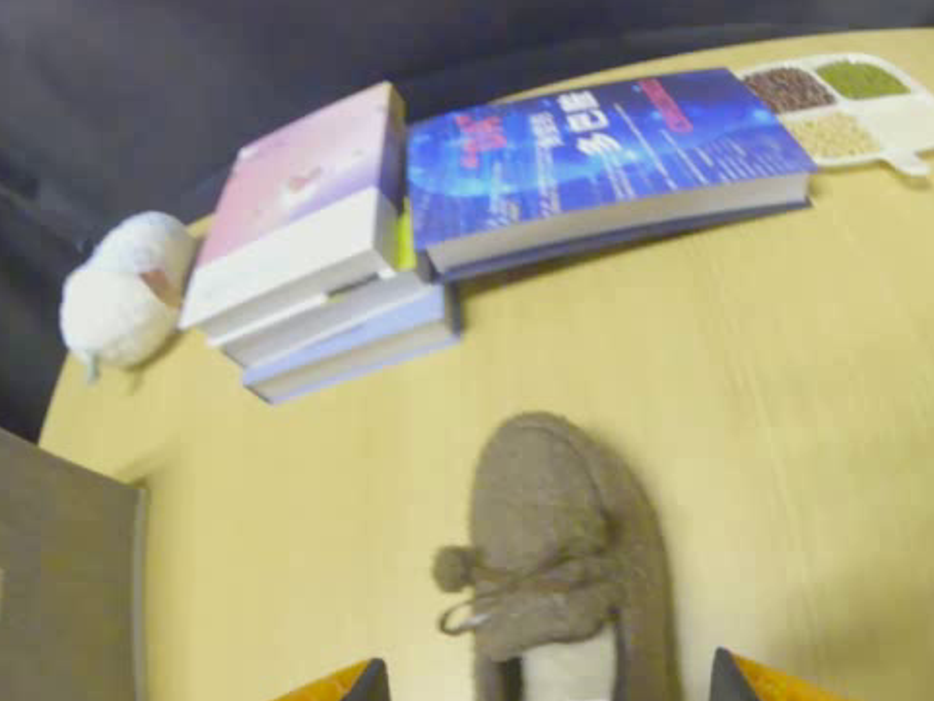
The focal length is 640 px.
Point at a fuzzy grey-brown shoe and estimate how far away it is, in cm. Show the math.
Position in the image: (560, 569)
Edge pixels: (473, 648), (670, 625)
Span in the image = √((670 − 473)² + (648 − 625)²) = 198 px
Actual span ≈ 8.5 cm
Depth = focal length × actual span ÷ span in the image = 640 × 8.5 ÷ 198 = 27.5 cm
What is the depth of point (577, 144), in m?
0.398
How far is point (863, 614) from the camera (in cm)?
26.9
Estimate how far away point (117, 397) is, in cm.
53.7
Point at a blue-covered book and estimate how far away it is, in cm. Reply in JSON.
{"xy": [610, 162], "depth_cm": 38.2}
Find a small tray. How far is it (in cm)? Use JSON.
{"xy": [861, 113], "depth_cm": 40.4}
